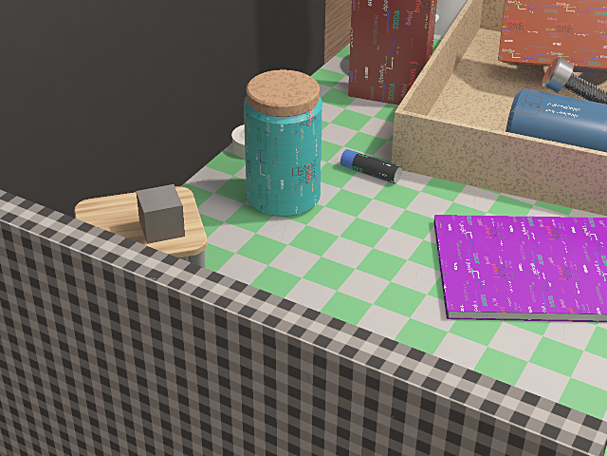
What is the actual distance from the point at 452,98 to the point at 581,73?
19.4cm

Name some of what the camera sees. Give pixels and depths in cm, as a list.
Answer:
- jar [283, 142]: 106.4 cm

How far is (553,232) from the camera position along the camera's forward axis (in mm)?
1090

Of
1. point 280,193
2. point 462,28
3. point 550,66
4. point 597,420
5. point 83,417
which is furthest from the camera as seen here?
point 462,28

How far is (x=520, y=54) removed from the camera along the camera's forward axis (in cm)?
130.7

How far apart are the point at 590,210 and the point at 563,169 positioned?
5.8 cm

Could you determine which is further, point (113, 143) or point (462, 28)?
point (113, 143)

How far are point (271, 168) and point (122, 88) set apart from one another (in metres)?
0.511

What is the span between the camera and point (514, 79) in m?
1.373

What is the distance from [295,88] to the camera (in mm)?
1067

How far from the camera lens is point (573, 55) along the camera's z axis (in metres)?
1.283

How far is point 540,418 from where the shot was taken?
0.404m

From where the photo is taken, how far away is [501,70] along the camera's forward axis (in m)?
1.392

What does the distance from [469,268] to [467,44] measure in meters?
0.494

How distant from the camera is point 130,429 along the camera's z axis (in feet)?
1.796

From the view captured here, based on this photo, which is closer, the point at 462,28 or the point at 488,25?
the point at 462,28

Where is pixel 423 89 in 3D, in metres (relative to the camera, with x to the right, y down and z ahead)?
(0.144, -0.166, 1.241)

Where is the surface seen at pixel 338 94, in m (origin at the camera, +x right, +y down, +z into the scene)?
(0.045, -0.174, 1.343)
